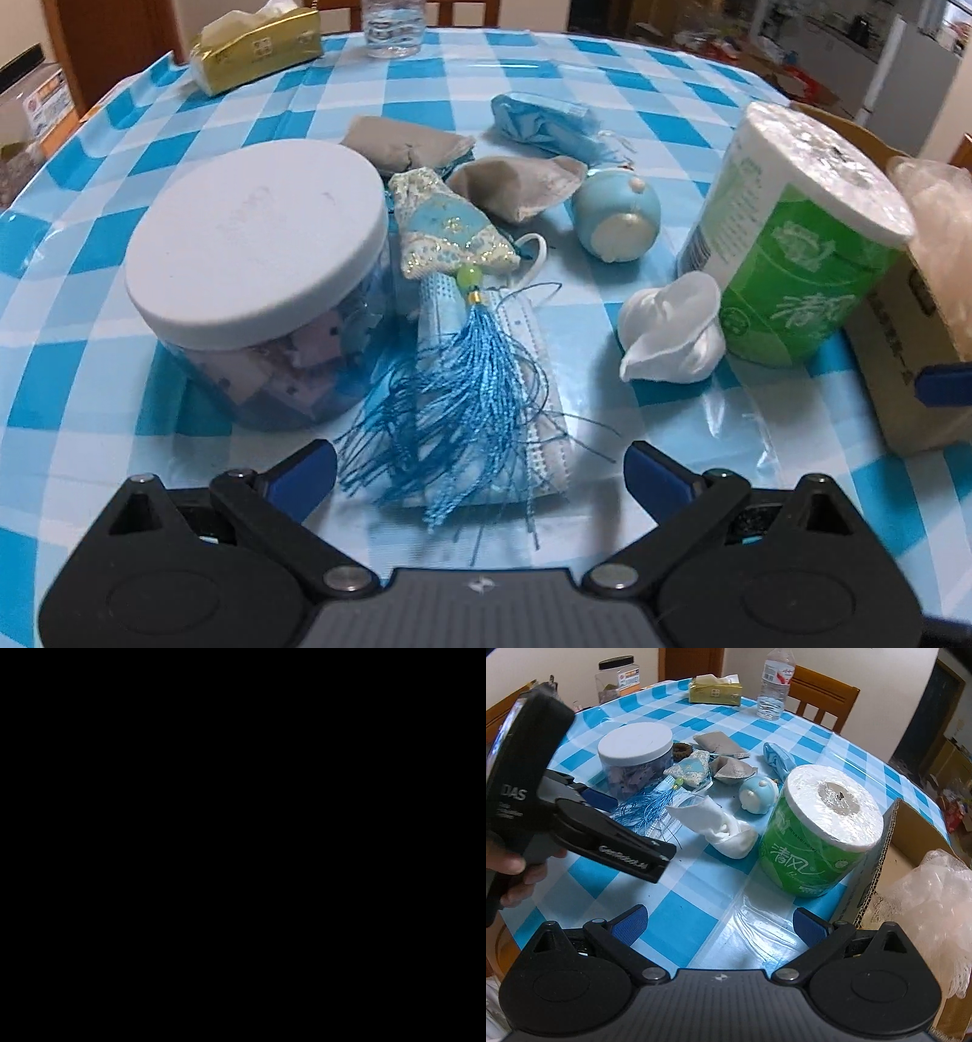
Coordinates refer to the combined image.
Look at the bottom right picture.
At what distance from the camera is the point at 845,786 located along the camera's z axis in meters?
0.18

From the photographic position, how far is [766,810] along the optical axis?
0.26 meters

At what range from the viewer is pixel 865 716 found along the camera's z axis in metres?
1.33

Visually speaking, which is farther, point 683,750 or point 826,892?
point 683,750

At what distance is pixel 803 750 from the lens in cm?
39.4

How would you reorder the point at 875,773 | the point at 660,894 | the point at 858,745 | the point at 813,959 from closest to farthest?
the point at 813,959, the point at 660,894, the point at 875,773, the point at 858,745

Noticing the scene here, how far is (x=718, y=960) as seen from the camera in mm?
180

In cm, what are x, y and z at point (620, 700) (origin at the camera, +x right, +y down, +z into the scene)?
(-24.7, -37.6, 41.2)

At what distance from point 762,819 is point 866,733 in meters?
1.93

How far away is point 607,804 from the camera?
0.758 ft

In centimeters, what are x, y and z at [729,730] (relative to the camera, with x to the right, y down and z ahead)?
(1.3, -24.8, 39.9)

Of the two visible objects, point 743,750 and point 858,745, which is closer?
point 743,750

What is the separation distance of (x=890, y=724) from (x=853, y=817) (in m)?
1.98

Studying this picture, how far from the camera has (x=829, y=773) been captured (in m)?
0.19

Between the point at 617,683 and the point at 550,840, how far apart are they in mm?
500

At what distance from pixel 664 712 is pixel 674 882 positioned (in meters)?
0.42

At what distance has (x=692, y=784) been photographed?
9.87 inches

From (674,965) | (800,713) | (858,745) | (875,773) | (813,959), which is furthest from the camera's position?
(858,745)

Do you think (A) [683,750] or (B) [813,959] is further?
(A) [683,750]

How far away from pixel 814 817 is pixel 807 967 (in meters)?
0.11

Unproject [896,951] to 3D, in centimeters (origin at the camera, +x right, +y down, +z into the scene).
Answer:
(7.6, 4.2, 7.0)

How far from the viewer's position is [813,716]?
1617 millimetres

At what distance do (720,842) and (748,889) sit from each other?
54mm
